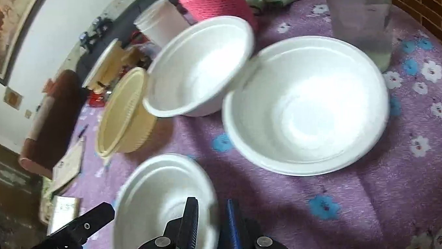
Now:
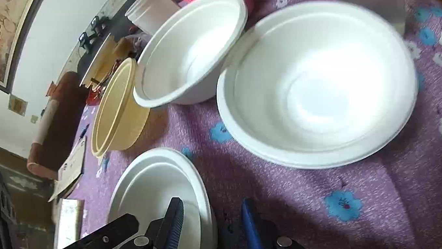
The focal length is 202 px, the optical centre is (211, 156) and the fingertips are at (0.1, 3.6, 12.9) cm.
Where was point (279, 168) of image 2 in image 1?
[271, 176]
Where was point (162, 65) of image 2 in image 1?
[171, 77]
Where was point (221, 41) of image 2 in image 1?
[229, 64]
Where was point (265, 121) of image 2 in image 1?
[262, 135]
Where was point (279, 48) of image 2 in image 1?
[279, 74]
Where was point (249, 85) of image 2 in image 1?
[251, 105]
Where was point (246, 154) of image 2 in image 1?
[244, 163]
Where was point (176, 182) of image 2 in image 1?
[185, 185]
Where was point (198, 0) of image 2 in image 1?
[209, 21]
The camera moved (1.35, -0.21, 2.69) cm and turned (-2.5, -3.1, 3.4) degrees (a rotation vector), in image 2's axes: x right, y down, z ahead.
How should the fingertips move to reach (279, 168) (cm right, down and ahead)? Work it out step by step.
Match in image 1: (271, 176)
Lens distortion: small
With the camera's turn undone = (271, 176) rotated by (2.5, 3.1, -3.4) degrees = (284, 163)
Shift in x = 284 - 279 = 5 px, too small to triangulate
Depth by eye ≈ 13.3 cm
Right of the camera ≈ 4.7 cm
Down from the camera ≈ 0.9 cm
From the fingertips = (right, down, depth) - fingertips = (4.7, 0.9, 13.3) - (0.1, 3.6, 12.9) = (4.6, -2.7, 0.4) cm
Between the fingers? no
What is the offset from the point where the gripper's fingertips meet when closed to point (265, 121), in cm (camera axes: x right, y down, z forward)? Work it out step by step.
Match in image 1: (262, 135)
Lens distortion: small
With the camera's turn undone = (262, 135) rotated by (2.5, 3.1, -3.4) degrees = (272, 122)
Shift in x = 272 - 265 = 7 px, too small to triangulate
Depth by eye ≈ 13.1 cm
Right of the camera ≈ 3.7 cm
Down from the camera ≈ -2.3 cm
From the fingertips = (right, down, depth) - fingertips = (3.7, -2.3, 13.1) - (0.1, 3.6, 12.9) = (3.6, -5.9, 0.2) cm
Between the fingers? no
